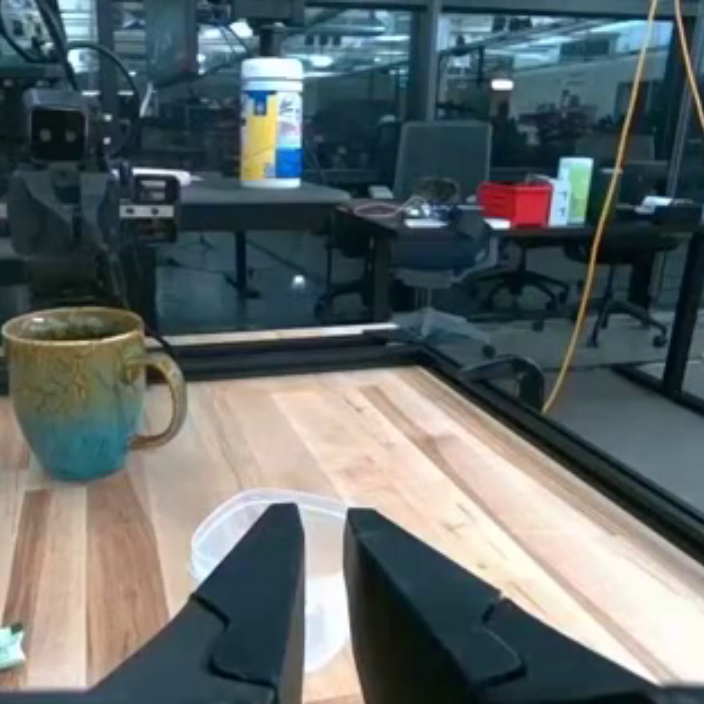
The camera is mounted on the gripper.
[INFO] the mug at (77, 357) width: 0.121 m
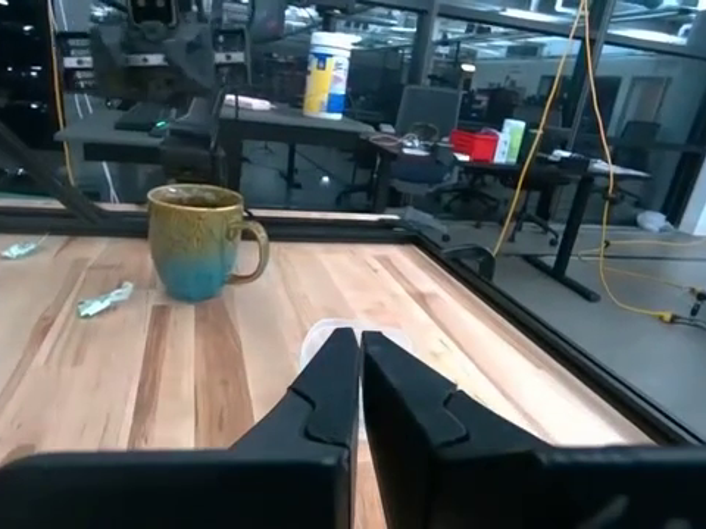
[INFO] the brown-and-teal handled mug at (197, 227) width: 0.119 m
